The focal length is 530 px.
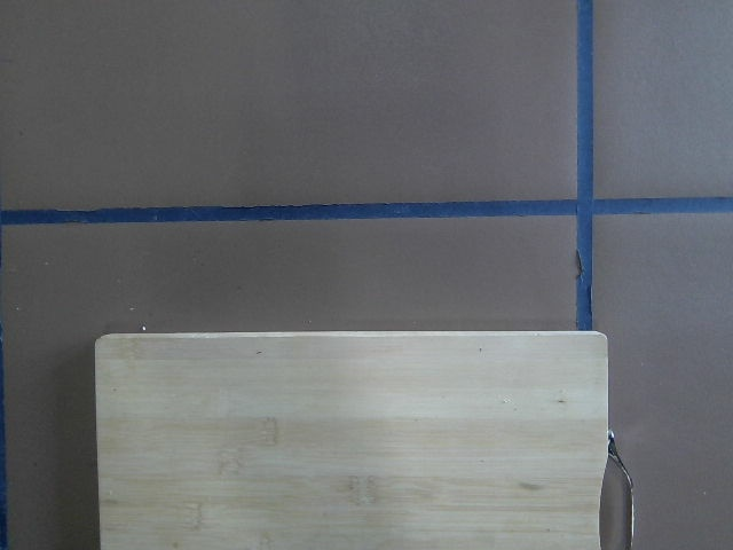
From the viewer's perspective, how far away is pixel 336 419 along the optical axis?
344 mm

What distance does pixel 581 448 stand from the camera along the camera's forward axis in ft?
1.11

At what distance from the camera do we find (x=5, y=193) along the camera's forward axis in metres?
0.36

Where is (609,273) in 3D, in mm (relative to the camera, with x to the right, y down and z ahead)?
(160, 0, 351)

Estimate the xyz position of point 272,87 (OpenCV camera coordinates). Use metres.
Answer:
(-0.065, -0.125, 0.356)

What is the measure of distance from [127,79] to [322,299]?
0.20 m

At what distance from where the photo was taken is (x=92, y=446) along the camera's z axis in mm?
363

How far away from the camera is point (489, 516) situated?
34.2 centimetres

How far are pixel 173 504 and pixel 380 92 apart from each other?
30.6cm

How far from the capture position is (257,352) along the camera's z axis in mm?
346

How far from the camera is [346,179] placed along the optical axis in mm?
356

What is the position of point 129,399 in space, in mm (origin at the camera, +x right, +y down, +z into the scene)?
(-157, 83, 348)

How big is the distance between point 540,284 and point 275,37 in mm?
243

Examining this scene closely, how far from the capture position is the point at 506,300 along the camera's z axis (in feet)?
1.16

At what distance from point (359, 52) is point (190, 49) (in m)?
0.11

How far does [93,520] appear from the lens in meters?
0.36

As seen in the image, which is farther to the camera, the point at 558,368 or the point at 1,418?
the point at 1,418

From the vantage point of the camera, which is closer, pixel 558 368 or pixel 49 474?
pixel 558 368

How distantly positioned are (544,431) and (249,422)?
0.19m
